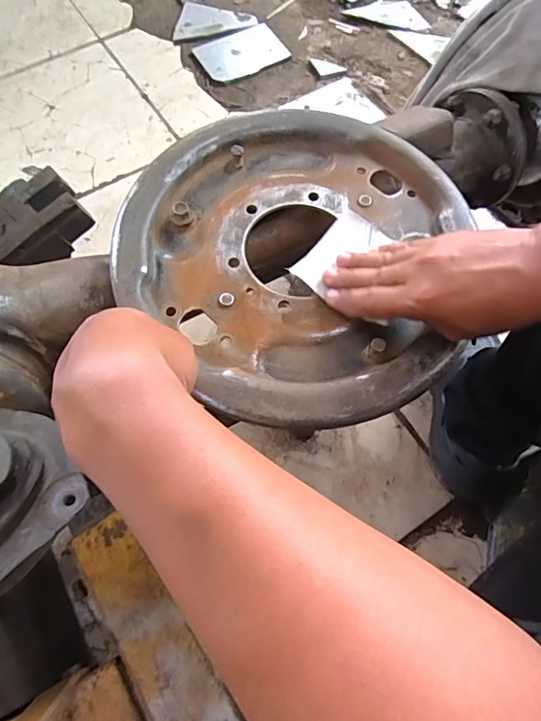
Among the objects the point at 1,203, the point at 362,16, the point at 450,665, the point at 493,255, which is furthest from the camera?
the point at 362,16

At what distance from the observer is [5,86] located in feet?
3.16

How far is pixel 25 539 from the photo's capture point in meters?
0.25

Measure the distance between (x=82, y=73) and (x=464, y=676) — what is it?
119.1 centimetres

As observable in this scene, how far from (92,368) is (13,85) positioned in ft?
3.54

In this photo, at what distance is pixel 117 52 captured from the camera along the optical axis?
3.295 feet

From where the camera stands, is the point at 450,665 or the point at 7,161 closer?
the point at 450,665

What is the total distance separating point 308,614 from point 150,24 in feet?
4.19

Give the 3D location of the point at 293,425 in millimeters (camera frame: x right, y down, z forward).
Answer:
(16, 46, 324)

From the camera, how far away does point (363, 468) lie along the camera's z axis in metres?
0.68

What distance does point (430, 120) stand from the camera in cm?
45.0

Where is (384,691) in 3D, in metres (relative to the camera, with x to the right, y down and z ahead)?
(0.030, 0.087, 0.120)

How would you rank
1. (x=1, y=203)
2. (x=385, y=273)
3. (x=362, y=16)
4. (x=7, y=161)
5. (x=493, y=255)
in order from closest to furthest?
(x=493, y=255)
(x=385, y=273)
(x=1, y=203)
(x=7, y=161)
(x=362, y=16)

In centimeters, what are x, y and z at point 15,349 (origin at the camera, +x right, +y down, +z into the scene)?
(-19.9, -0.8, 35.7)

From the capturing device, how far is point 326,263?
0.38 m

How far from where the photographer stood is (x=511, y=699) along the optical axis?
4.89 inches

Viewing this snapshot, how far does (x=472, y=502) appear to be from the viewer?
0.62 m

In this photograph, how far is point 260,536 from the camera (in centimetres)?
14.7

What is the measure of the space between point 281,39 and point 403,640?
1.22 metres

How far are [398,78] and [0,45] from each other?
0.87 m

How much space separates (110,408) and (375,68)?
3.609ft

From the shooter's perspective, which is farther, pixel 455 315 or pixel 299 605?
pixel 455 315
